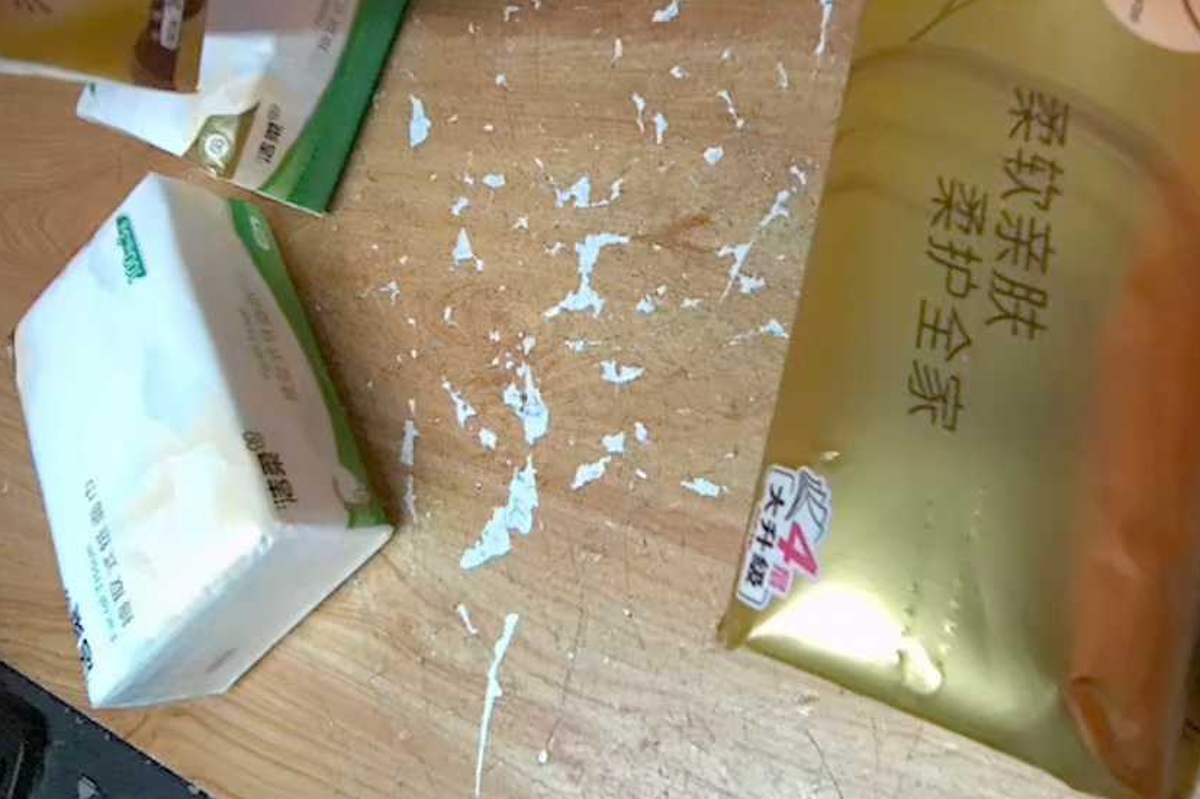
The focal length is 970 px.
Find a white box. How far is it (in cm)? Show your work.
Position in the image: (216, 512)
Opposite edges: (141, 185), (252, 662)
Span in the image = sqrt((252 - 141)^2 + (662 - 185)^2) = 490 px
True span ≈ 15.2 cm
Depth = focal length * true span / span in the image = 970 * 15.2 / 490 = 30.1 cm
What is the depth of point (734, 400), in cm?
27.3
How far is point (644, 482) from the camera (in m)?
0.28
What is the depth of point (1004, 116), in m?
0.18
